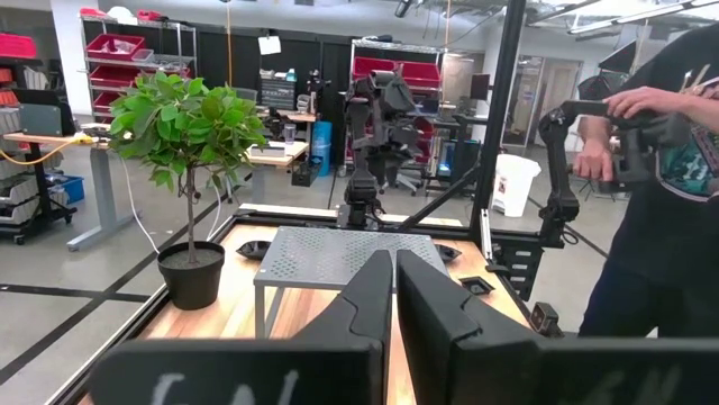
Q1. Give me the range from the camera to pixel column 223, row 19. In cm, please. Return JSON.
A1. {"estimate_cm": 438.3}

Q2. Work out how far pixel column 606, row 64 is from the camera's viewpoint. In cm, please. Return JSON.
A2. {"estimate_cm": 480.9}

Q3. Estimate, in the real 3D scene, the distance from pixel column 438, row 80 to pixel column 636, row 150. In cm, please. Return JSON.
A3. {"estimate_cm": 400.7}

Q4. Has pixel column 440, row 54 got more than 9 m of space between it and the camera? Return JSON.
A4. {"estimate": false}

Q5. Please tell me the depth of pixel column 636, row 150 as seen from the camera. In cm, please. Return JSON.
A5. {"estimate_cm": 74.1}

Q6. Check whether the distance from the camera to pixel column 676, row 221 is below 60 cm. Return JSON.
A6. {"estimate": false}

